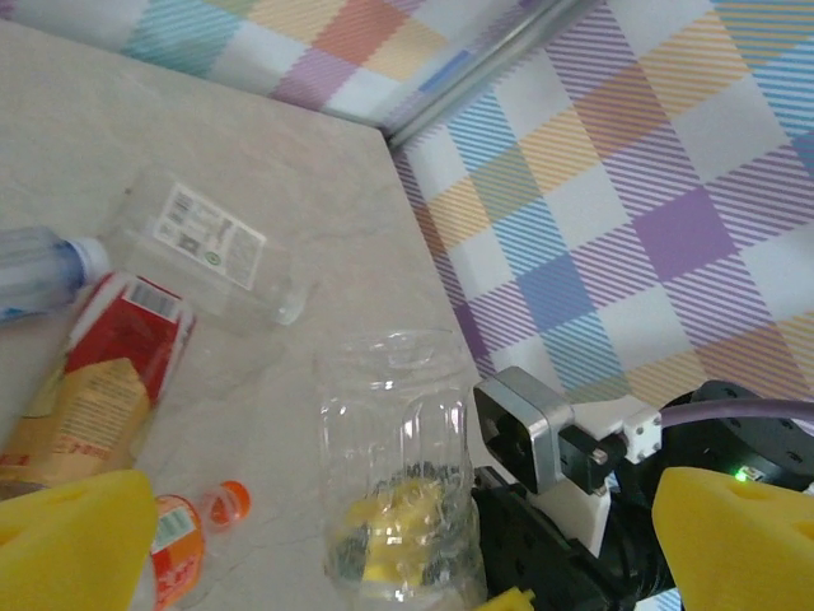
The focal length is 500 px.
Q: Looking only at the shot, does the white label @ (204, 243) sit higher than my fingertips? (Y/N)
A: Y
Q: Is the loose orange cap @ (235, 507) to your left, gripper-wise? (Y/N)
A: Y
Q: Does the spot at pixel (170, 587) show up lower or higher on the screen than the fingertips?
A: lower
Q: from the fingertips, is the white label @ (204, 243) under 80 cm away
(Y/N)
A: Y
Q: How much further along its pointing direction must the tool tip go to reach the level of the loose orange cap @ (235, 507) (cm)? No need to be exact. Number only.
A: 18
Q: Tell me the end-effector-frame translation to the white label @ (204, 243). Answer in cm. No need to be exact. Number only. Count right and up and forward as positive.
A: -15, -5, 30
